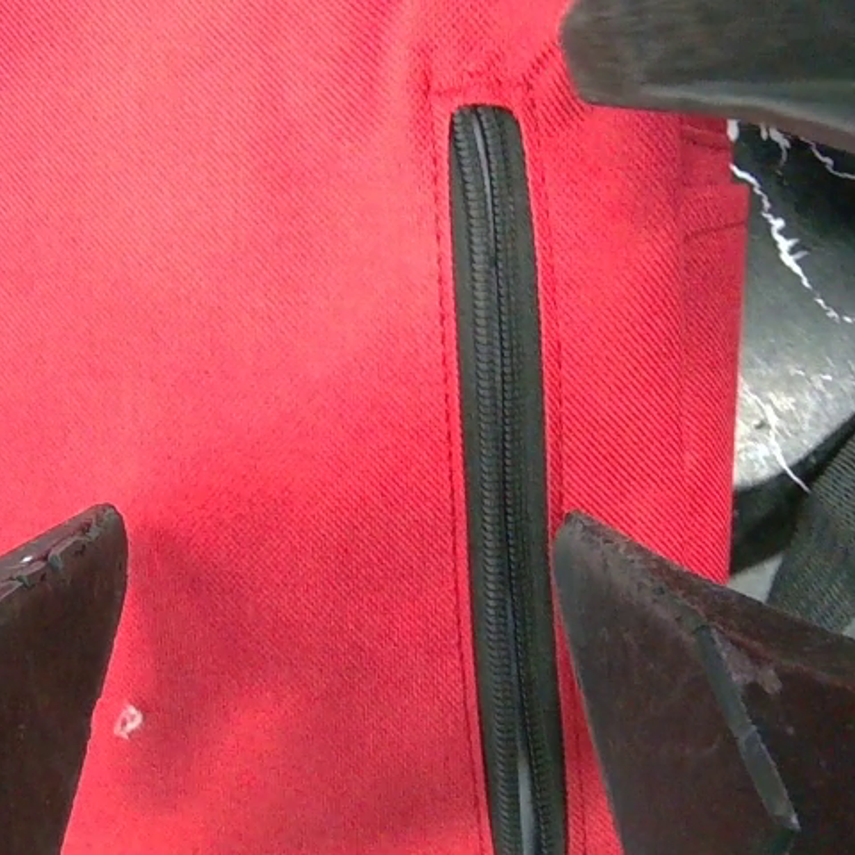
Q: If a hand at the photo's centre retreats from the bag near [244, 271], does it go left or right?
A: right
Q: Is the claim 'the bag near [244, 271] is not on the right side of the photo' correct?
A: yes
